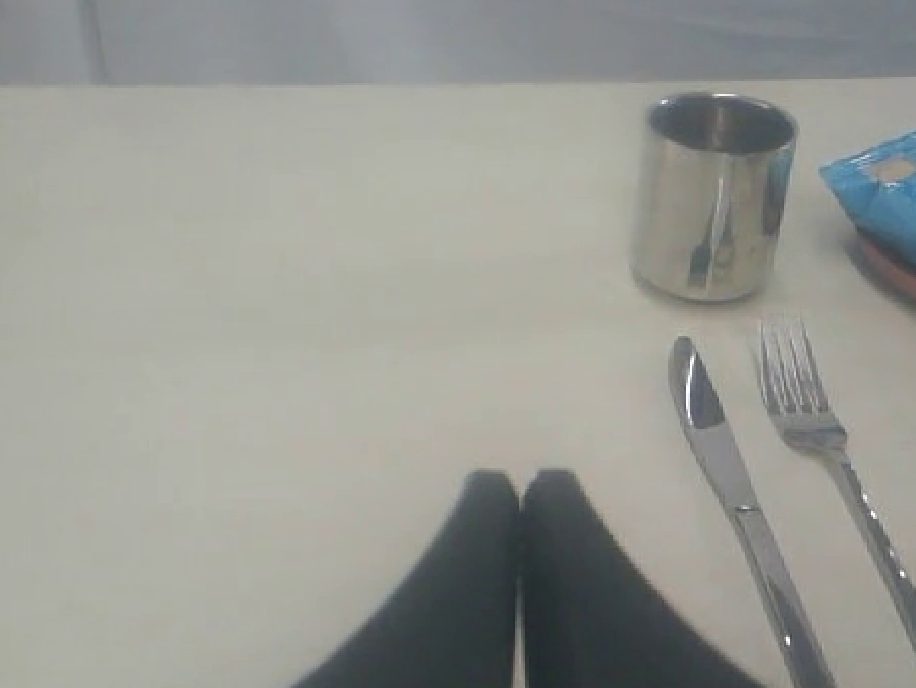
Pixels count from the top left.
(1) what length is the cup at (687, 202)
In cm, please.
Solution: close to 9.6 cm
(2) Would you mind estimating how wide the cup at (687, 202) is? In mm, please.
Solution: Just about 62 mm.
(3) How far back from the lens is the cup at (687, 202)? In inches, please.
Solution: Roughly 17.0 in from the viewpoint.
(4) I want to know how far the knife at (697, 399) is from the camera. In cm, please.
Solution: About 40.5 cm.
